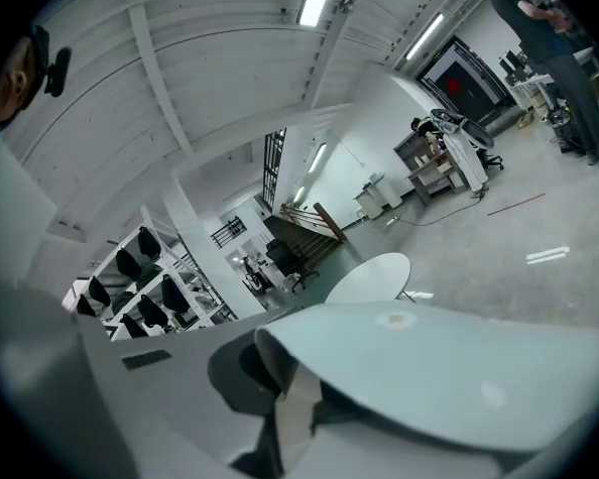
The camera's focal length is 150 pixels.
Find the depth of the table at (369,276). 743mm
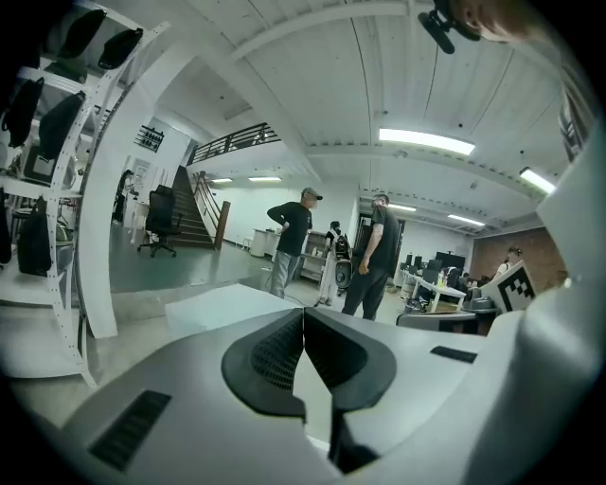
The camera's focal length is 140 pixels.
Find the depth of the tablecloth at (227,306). 609mm
